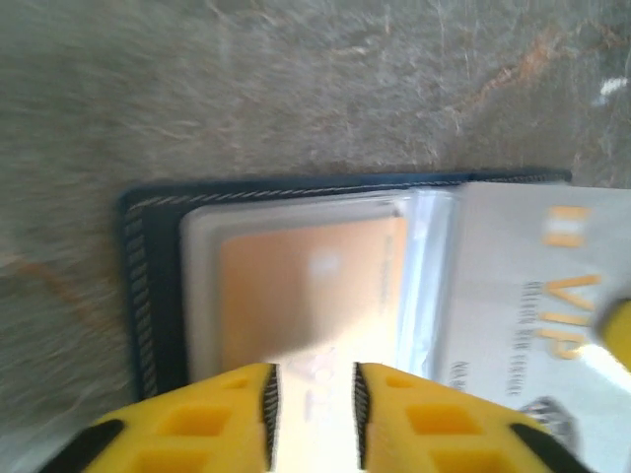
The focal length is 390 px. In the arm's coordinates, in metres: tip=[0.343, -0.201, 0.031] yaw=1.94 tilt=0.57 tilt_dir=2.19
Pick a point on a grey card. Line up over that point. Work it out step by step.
Grey card: at (523, 296)
Spot straight below the gripper: (299, 363)
Gap right in the image ~ 0.059 m
Gap up in the image ~ 0.013 m
Image right, in the arm's axes = (cos(yaw), sin(yaw)) = (cos(1.94), sin(1.94)) = (-0.361, 0.933)
Image up, in the arm's axes = (-sin(yaw), cos(yaw)) = (-0.933, -0.361)
Move = gap right * image right + gap up * image up = 0.059 * (-0.361, 0.933) + 0.013 * (-0.933, -0.361) = (-0.033, 0.050) m
Goal = tip + move = (0.343, -0.201) + (-0.033, 0.050) = (0.310, -0.151) m
Distance to move = sqrt((-0.033)**2 + 0.050**2) = 0.060 m
Lined up to begin with (within 0.02 m)? 0.060 >= 0.02, so no
